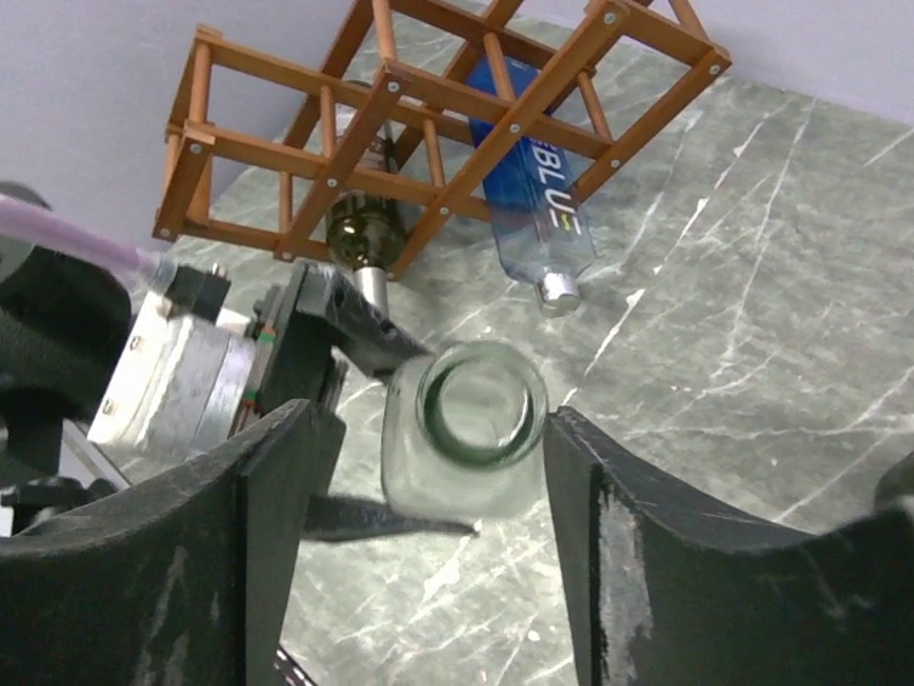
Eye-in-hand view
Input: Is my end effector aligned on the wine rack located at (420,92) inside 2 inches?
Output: No.
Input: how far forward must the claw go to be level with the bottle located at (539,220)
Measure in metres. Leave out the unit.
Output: 0.312
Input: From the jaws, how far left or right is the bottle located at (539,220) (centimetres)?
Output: 7.2 to the right
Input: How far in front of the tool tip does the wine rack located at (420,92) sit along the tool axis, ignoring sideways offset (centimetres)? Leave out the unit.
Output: 34.3
